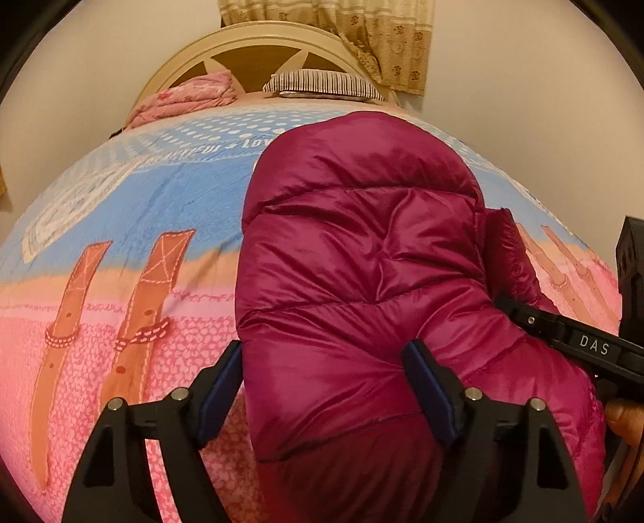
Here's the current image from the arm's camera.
Which of the point at <116, 322> and the folded pink quilt at <188, 95> is the camera farther from?
Options: the folded pink quilt at <188, 95> | the point at <116, 322>
Answer: the folded pink quilt at <188, 95>
Checking: how far is the point at <116, 322> from the folded pink quilt at <188, 95>?
Options: 261 cm | 1251 cm | 119 cm | 571 cm
Answer: 119 cm
Is it the point at <153, 332> or the striped pillow at <322, 83> that's farther from the camera?
Options: the point at <153, 332> | the striped pillow at <322, 83>
Answer: the striped pillow at <322, 83>
The magenta puffer jacket at <362, 262> is how far from the camera?
Options: 22 cm | 12 cm
Answer: 12 cm
Given 98 cm, is the point at <445, 93> nearer the camera than that?
Options: Yes | No
Answer: No
Quick one: depth of the point at <140, 375>?
Options: 7 cm | 12 cm
Answer: 12 cm
Which object has the greater depth, the point at <410, 241> or the point at <253, 118>?
Options: the point at <410, 241> | the point at <253, 118>
Answer: the point at <253, 118>
Let me know whether the point at <246, 134> is farther from the camera than 30 cm.
Options: No | Yes
Answer: Yes
